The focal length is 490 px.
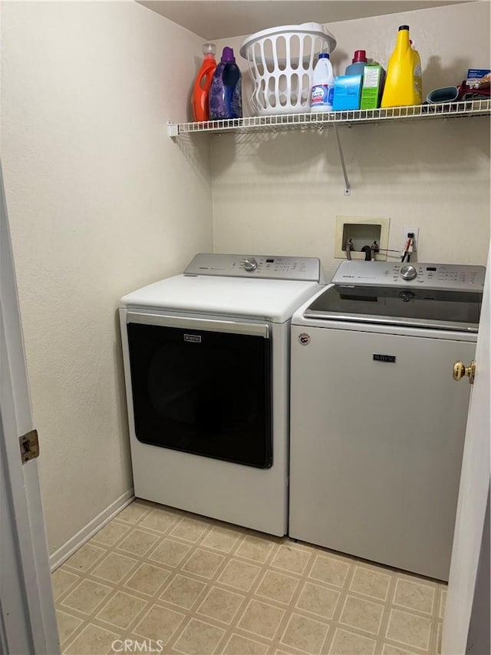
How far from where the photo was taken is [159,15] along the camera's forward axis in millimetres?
2043

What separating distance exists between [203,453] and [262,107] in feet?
4.72

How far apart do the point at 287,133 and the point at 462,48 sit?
783mm

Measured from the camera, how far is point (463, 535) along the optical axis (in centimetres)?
112

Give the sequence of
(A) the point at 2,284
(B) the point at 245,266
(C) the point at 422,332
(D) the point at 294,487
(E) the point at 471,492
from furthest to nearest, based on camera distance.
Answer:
(B) the point at 245,266 → (D) the point at 294,487 → (C) the point at 422,332 → (E) the point at 471,492 → (A) the point at 2,284

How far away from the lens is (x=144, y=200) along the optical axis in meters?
2.06

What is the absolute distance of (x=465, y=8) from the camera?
191 cm

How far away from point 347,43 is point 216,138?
74 centimetres

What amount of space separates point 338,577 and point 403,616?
247 millimetres

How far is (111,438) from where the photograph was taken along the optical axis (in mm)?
2035

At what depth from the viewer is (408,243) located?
215 cm

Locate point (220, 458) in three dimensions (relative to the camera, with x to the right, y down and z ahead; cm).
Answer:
(-10, 51, 191)

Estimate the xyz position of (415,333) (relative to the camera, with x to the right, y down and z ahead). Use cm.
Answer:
(54, 2, 155)

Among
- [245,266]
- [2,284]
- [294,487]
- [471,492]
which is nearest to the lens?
[2,284]

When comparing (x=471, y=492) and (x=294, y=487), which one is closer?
(x=471, y=492)

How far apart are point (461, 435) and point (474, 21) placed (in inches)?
62.4

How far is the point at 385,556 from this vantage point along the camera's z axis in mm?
1755

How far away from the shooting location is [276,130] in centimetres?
229

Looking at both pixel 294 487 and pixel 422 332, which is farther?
pixel 294 487

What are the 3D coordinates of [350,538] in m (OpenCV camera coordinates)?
(0.39, 0.77, 1.79)

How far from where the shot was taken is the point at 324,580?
1.73 m

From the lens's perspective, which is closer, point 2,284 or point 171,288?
point 2,284

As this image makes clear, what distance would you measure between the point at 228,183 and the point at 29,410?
6.09 feet
